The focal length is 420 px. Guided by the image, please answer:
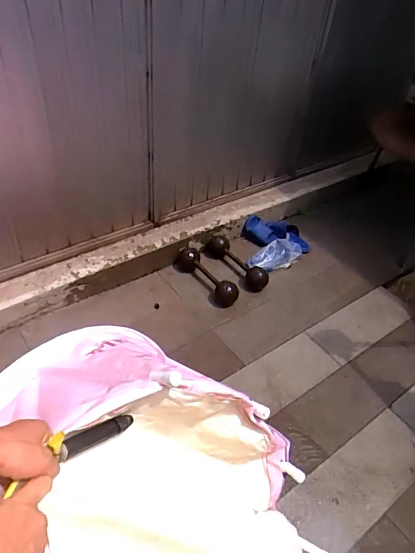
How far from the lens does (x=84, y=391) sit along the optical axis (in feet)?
2.455

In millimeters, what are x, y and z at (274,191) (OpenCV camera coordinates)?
(349, -442, 2183)

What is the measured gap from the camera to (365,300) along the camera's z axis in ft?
5.921

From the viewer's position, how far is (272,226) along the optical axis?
209.6 centimetres

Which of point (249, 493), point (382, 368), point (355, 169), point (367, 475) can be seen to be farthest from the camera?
point (355, 169)

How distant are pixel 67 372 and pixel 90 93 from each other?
79.0cm

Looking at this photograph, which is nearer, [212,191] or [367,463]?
[367,463]

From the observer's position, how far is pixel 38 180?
4.500 ft

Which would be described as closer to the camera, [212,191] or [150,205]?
[150,205]

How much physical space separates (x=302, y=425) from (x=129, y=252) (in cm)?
93.9

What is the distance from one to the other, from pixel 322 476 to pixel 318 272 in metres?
0.933

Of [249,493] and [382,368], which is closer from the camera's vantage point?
[249,493]

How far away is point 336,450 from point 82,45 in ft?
4.513

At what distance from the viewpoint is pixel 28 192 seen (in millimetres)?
1396

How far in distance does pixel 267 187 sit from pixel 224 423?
1598 mm

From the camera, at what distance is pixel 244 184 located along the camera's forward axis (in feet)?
7.394

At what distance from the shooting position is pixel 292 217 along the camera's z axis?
222.1cm

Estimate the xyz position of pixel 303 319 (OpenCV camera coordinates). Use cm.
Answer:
(38.8, 17.4, 170.0)

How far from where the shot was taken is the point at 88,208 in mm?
1522

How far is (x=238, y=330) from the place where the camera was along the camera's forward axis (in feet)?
5.346

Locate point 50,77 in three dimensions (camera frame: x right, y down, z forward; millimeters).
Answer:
(-434, -548, 1159)

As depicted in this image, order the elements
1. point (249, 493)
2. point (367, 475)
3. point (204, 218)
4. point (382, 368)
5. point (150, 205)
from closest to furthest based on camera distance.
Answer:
point (249, 493), point (367, 475), point (382, 368), point (150, 205), point (204, 218)

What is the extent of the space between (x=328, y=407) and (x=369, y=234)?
105.3 cm
